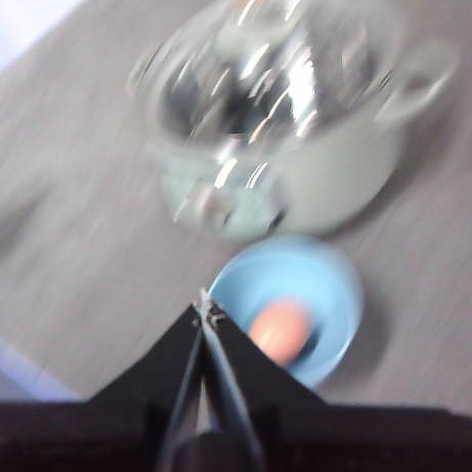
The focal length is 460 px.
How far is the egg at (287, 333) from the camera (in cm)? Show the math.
True size ≈ 4.3 cm
Edge pixels: (263, 309), (302, 348)
Size in pixels = √((302 − 263)² + (348 − 309)²) = 55 px
Depth = focal length × true size / size in pixels = 460 × 4.3 / 55 = 36.0 cm
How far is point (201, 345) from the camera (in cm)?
11.1
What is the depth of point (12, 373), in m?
0.458
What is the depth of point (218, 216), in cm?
40.4
